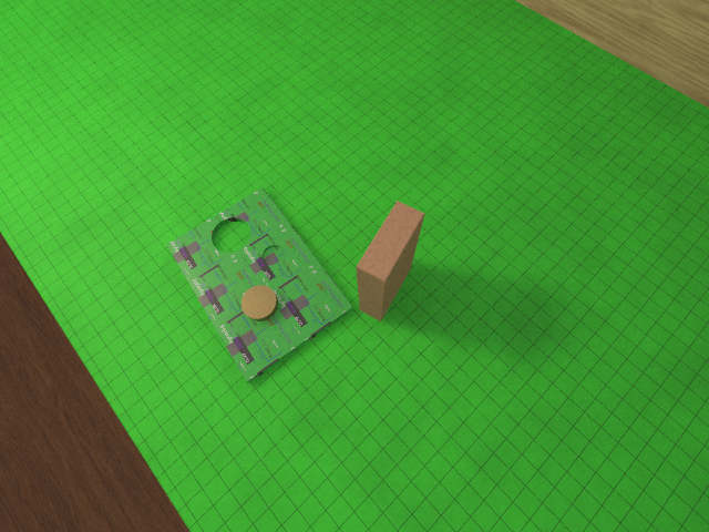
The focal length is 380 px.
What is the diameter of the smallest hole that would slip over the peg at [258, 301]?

4 centimetres.

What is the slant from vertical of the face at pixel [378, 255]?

90 deg.

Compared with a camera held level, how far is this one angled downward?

67 deg.

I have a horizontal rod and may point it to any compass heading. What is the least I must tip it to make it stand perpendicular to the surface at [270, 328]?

90 deg.

